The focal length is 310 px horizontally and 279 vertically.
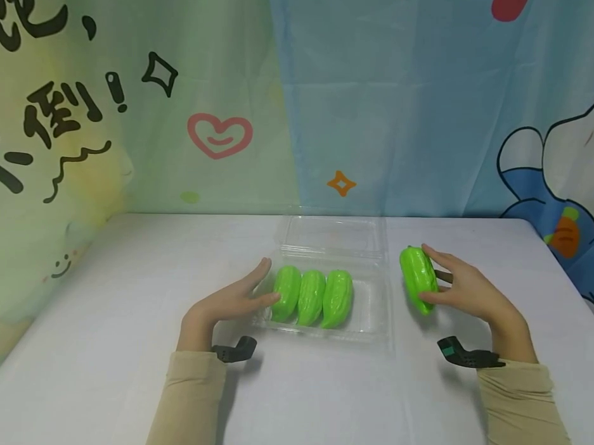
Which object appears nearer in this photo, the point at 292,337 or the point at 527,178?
the point at 292,337

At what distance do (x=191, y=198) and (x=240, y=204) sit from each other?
0.116 metres

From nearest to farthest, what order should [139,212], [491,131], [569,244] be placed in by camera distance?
[491,131]
[569,244]
[139,212]

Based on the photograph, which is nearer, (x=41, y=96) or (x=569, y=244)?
(x=41, y=96)

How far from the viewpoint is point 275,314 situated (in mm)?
528

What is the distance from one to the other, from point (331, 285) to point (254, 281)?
0.136 metres

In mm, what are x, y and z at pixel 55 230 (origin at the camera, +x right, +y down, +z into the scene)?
(-462, 18, 601)

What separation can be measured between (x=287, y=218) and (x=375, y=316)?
31.3cm

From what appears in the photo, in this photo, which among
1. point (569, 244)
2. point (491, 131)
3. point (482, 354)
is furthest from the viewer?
point (569, 244)

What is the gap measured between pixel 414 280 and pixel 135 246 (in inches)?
22.78

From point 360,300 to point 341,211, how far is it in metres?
0.259

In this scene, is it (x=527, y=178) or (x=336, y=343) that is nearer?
(x=336, y=343)

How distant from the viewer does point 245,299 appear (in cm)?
48.3

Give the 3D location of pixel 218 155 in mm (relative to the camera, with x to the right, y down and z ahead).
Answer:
(-162, -155, 651)

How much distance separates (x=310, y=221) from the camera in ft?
2.367

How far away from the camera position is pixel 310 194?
71.5 cm

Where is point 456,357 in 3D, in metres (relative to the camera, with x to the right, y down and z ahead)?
(0.205, 0.194, 0.402)

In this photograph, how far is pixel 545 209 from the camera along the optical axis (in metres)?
0.615

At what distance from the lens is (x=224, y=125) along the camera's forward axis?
592 mm

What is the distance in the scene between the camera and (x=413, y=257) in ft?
1.690

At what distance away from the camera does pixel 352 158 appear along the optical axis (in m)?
0.627

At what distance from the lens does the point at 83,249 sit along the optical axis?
67.8 centimetres

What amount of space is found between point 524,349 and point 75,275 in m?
0.775
